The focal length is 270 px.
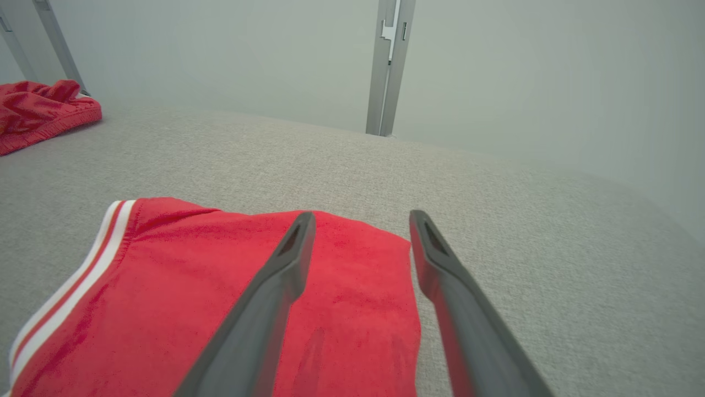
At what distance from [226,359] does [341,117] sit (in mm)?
688

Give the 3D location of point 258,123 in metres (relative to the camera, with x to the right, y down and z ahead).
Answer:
(-0.138, -0.110, 0.405)

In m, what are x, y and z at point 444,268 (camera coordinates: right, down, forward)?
(0.029, 0.022, 0.083)

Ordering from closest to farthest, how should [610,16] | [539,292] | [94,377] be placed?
[94,377]
[539,292]
[610,16]

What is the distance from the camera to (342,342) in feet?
0.527

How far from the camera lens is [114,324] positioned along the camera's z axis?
0.491ft

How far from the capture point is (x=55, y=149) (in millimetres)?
312

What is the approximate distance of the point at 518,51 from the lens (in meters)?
0.540

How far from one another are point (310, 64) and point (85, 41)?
627mm

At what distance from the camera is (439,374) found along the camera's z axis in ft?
0.532

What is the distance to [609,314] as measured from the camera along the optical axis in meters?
0.201

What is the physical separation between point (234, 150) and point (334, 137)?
0.135 metres

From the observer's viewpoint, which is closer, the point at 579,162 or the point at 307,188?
the point at 307,188

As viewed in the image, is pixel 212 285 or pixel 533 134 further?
pixel 533 134

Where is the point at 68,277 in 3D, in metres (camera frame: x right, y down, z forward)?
(-0.207, 0.060, 0.189)

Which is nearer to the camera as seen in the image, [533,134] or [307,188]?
[307,188]

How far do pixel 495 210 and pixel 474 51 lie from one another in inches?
17.14

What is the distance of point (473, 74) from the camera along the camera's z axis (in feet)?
1.930

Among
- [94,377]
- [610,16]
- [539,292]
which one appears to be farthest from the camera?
[610,16]

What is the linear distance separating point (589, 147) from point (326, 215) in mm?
712

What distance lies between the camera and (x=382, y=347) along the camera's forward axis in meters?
0.160

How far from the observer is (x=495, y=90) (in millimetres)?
597

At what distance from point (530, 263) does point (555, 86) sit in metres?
0.524
